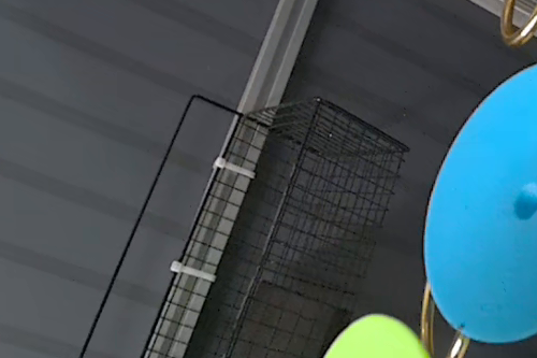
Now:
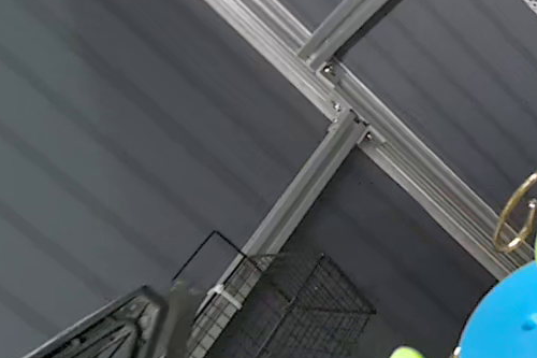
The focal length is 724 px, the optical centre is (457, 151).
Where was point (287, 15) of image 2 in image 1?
out of view
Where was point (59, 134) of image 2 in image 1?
out of view
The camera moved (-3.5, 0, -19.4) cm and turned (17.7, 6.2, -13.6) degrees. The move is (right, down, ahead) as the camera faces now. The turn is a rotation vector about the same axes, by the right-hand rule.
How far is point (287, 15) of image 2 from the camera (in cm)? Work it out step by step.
Same point in image 1: out of view, so can't triangulate
Estimated depth ≈ 90.2 cm
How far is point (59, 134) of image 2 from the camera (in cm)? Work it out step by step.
Same point in image 1: out of view, so can't triangulate
Estimated depth ≈ 75.2 cm
